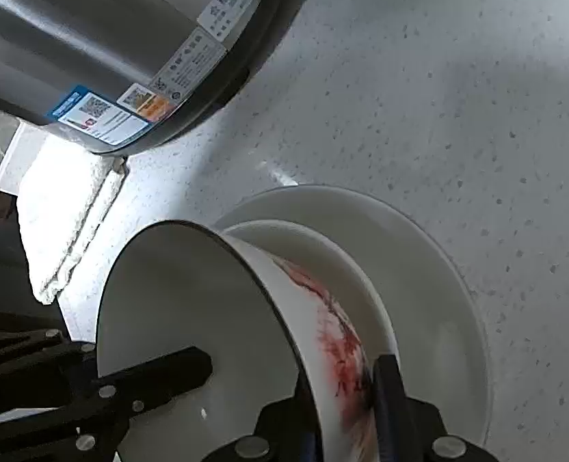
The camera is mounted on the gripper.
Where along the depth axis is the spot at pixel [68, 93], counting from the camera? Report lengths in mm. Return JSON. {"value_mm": 201}
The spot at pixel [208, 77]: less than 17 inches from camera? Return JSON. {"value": true}
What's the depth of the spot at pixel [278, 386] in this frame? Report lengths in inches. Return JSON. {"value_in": 5.9}
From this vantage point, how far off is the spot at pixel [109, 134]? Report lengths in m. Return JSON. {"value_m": 0.243}
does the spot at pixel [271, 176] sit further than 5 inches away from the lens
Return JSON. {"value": true}
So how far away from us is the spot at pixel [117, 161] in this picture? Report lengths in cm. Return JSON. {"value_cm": 31.0}
